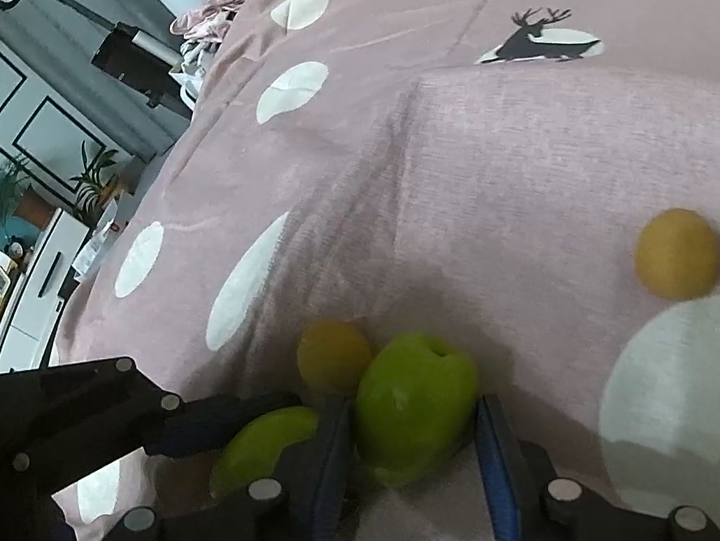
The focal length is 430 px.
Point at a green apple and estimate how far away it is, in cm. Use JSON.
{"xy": [417, 394], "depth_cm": 10.7}
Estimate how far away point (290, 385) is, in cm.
15.5
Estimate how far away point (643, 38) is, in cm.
16.4
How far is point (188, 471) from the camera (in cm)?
14.2
